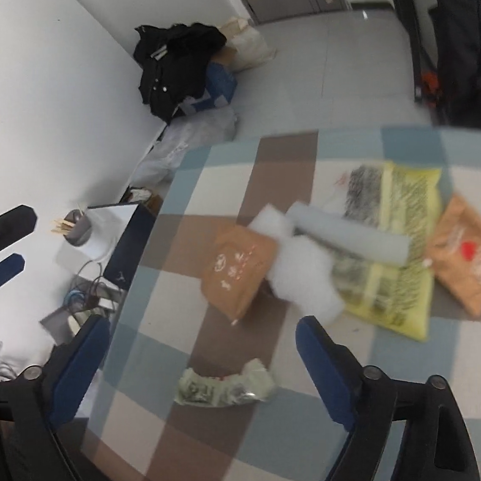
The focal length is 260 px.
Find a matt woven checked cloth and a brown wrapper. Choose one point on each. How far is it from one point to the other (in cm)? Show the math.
Matt woven checked cloth: at (276, 449), depth ≈ 12.7 cm
Brown wrapper: at (240, 262), depth ≈ 17.8 cm
Difference across the image ≈ 12.3 cm
Depth difference = 17.8 − 12.7 = 5.1 cm
Straight-line distance = √(difference across the image² + depth difference²) = √(12.3² + 5.1²) = 13.3 cm
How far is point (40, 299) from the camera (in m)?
0.840
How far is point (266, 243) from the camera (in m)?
0.164
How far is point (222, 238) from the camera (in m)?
0.201
